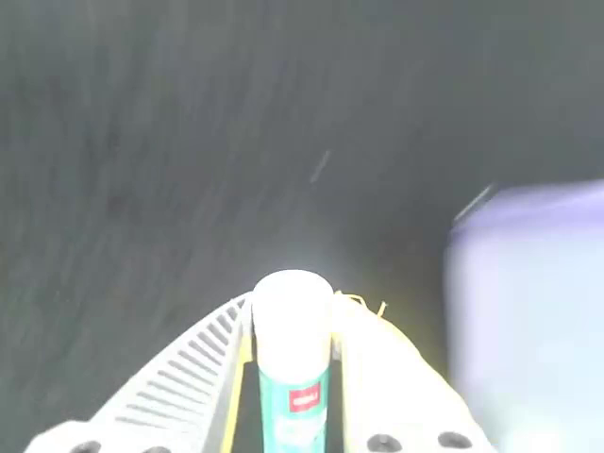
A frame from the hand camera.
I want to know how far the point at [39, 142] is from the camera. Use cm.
23.4 cm

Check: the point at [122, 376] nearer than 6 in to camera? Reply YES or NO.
NO

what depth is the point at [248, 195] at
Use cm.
25.0 cm

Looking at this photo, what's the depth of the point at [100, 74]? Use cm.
24.0 cm

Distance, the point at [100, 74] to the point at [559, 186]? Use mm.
291 mm

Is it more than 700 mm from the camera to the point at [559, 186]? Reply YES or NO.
NO

